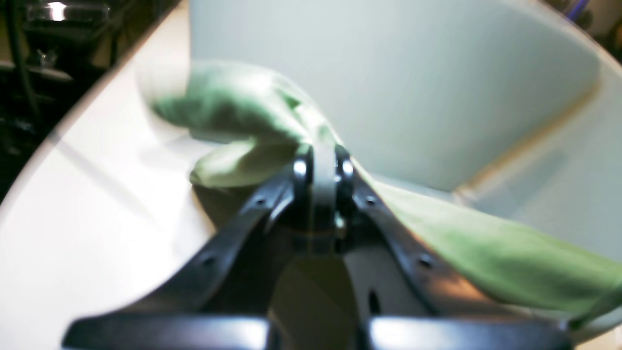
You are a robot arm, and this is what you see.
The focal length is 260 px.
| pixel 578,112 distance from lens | 551 millimetres |
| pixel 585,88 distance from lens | 513 millimetres |
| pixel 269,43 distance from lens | 428 millimetres |
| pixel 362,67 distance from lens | 463 millimetres |
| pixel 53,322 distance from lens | 322 millimetres |
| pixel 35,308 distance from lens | 325 millimetres |
